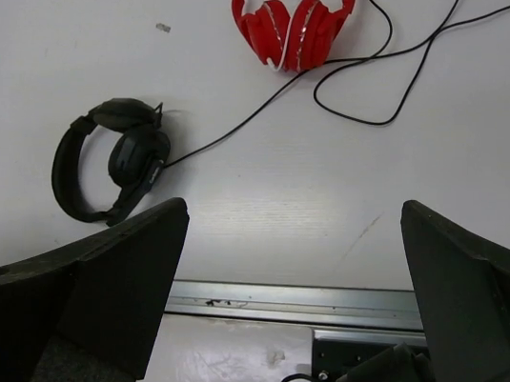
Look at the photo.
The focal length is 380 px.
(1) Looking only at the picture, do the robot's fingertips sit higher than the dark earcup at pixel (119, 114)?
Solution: No.
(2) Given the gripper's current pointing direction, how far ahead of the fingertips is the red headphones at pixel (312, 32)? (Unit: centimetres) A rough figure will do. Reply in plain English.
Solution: 32 cm ahead.
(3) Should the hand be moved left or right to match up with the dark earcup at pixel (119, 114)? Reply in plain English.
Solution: Left, judging by the image.
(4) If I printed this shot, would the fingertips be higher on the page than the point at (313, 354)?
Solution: Yes.
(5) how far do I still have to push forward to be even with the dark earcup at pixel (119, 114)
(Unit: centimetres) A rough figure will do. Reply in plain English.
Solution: It's 28 cm.
